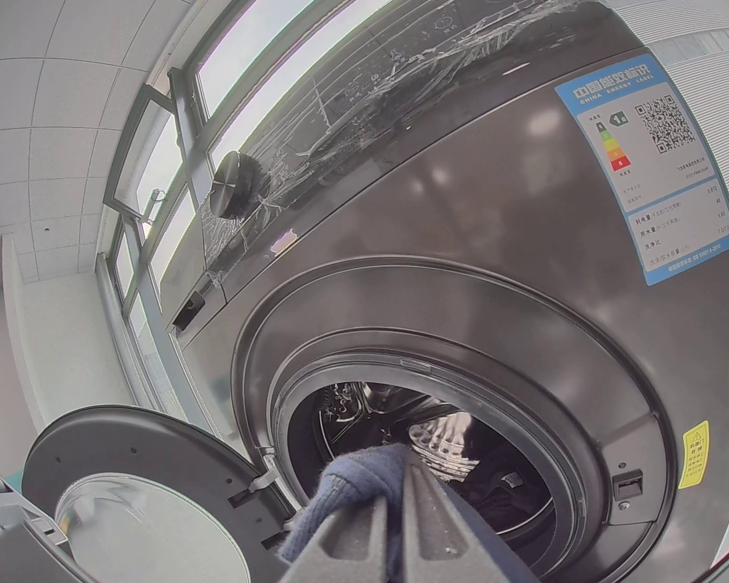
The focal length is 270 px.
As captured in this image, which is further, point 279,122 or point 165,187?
point 165,187

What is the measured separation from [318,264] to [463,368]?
124mm

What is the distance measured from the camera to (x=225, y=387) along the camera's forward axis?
1.066 ft

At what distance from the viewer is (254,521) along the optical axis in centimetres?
26.0

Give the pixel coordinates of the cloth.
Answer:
(355, 475)

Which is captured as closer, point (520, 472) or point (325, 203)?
point (325, 203)

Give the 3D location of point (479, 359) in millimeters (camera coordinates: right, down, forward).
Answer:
(71, 41, 153)

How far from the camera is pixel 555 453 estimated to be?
13.0cm

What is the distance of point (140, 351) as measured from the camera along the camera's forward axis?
2643 mm

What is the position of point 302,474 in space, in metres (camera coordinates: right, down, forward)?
(-0.081, 0.224, 0.286)

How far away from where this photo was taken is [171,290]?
13.30 inches

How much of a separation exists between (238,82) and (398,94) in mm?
1730

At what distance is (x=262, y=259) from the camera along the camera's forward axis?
8.80 inches

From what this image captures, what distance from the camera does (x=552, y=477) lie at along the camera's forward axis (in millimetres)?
130

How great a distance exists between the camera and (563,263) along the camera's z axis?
115 millimetres

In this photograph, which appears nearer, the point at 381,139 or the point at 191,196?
the point at 381,139

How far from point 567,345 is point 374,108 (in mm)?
176

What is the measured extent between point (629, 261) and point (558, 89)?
0.095 m
